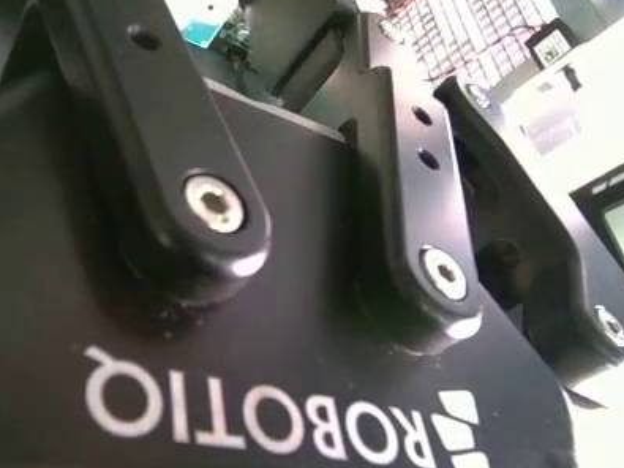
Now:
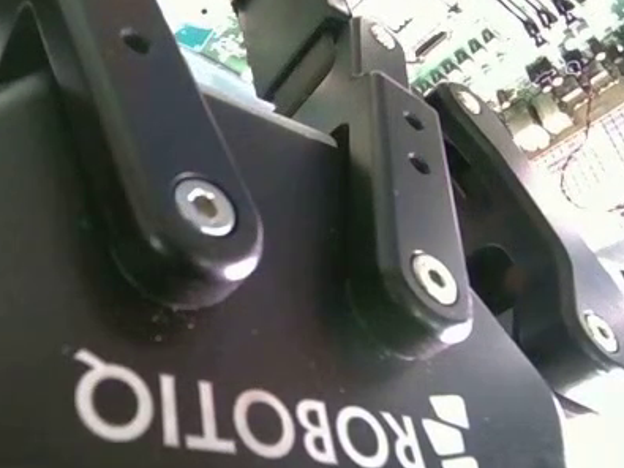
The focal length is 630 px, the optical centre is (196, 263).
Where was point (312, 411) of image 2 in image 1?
moved
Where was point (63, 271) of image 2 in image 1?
moved
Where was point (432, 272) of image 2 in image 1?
moved
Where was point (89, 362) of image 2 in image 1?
moved
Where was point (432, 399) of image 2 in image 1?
moved
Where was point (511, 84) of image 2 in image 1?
out of view
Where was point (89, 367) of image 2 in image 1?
moved
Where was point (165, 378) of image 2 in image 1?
moved
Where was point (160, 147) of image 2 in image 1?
moved
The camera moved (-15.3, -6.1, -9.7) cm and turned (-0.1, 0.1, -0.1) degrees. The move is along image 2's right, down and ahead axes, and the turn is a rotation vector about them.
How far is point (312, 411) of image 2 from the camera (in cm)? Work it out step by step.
Match in image 1: it moved, so can't triangulate
Depth by eye ≈ 7.6 cm
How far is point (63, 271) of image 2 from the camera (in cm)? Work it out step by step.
Match in image 1: it moved, so can't triangulate
Depth by eye ≈ 7.2 cm
